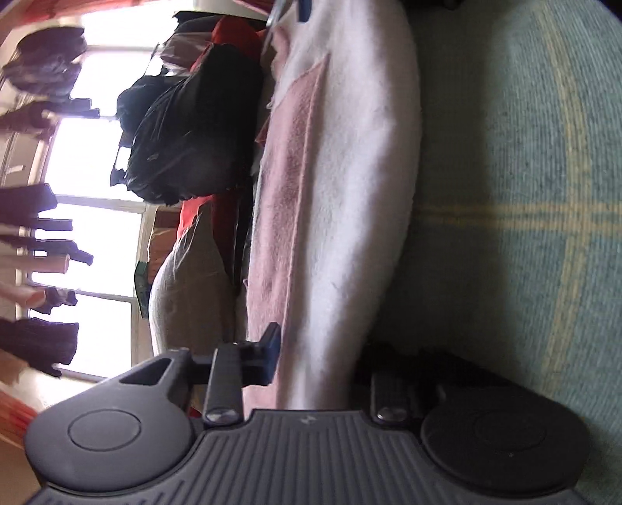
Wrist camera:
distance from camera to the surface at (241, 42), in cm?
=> Around 68.4cm.
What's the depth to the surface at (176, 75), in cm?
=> Around 150.9cm.
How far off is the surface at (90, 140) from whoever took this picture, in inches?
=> Around 75.3in.
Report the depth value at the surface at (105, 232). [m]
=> Around 2.041m.
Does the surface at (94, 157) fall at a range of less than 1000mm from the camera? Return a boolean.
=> False
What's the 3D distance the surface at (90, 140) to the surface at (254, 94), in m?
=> Around 2.425m.
